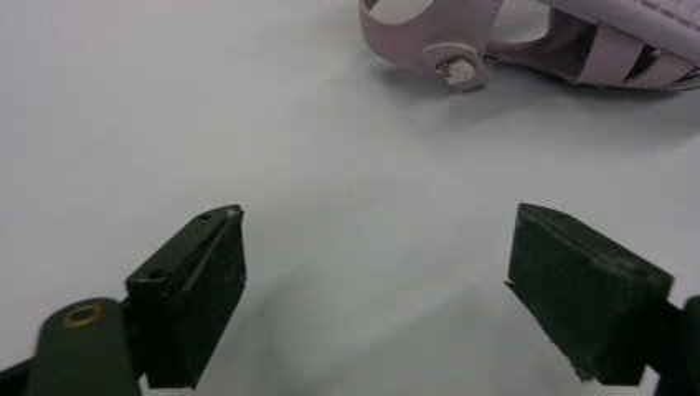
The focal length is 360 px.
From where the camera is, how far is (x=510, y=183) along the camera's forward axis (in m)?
0.142

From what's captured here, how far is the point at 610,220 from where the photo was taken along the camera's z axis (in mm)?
133

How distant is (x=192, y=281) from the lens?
0.217 ft

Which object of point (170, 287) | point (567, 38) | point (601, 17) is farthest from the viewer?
point (567, 38)

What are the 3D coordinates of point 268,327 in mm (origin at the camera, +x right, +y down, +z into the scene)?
(-25, 39, 109)

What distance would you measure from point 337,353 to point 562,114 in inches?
5.77

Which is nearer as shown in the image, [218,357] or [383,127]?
[218,357]

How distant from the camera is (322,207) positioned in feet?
0.441

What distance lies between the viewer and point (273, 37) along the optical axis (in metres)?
0.199

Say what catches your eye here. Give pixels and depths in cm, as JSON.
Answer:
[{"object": "pink sandal", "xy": [568, 55], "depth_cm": 16.4}]

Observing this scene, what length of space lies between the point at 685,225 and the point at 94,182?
0.224 meters

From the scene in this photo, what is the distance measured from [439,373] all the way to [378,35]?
0.426ft

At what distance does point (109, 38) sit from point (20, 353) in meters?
0.172

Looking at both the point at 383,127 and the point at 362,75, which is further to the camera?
the point at 362,75

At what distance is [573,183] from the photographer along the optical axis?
0.468 ft

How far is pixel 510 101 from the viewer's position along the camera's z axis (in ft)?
0.560

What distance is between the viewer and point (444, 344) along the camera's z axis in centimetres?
10.7

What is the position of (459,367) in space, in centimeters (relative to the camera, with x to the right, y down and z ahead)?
(3.2, 4.9, 10.3)
